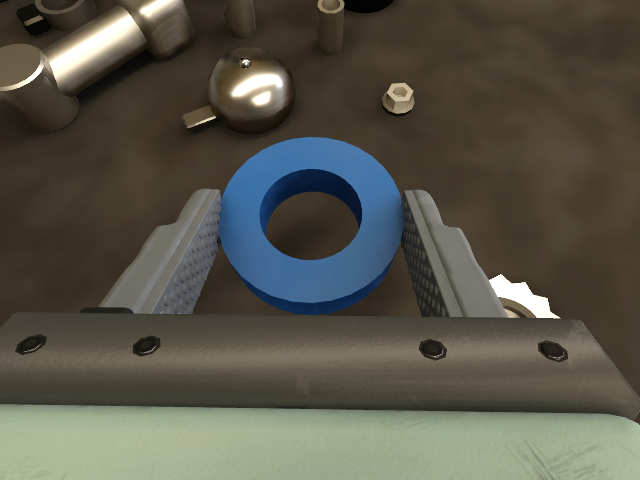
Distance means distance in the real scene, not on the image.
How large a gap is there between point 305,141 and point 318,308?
0.070 m

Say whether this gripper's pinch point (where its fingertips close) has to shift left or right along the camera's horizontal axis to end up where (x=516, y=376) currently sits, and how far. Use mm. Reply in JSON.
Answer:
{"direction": "right", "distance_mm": 35}

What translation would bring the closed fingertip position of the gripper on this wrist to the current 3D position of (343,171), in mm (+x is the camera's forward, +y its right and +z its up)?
(1, 13, 16)

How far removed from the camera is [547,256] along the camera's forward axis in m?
0.228

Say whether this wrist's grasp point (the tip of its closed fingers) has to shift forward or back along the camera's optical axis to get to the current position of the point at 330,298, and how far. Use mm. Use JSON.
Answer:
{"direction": "back", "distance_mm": 21}

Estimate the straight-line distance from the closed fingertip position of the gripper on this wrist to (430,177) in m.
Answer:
0.116

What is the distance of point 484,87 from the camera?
0.280 metres

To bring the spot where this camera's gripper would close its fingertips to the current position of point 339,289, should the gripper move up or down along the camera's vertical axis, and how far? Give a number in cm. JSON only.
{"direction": "down", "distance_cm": 2.9}

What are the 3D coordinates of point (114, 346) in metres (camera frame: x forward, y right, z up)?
(0.072, -0.036, -0.019)

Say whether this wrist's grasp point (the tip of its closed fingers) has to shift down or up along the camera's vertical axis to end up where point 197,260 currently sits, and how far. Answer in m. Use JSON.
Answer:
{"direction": "down", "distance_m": 0.018}

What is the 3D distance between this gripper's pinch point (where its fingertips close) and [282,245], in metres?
0.074

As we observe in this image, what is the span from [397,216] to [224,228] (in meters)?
0.067

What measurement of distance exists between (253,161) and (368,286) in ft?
0.228

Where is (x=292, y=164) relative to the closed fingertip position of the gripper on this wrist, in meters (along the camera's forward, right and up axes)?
(0.002, -0.008, 0.019)

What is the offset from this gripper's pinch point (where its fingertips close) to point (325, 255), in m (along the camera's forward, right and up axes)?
(0.067, 0.007, -0.020)

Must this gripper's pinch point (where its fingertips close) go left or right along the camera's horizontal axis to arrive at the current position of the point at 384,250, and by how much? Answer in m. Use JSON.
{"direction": "right", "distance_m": 0.027}

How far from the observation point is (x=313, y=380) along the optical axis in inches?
2.56

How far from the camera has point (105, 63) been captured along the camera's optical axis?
26.6cm

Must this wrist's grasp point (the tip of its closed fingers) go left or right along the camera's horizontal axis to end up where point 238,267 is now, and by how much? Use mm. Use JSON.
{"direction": "left", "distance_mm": 26}

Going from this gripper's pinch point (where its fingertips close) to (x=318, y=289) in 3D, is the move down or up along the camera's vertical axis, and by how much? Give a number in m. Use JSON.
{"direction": "down", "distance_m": 0.029}
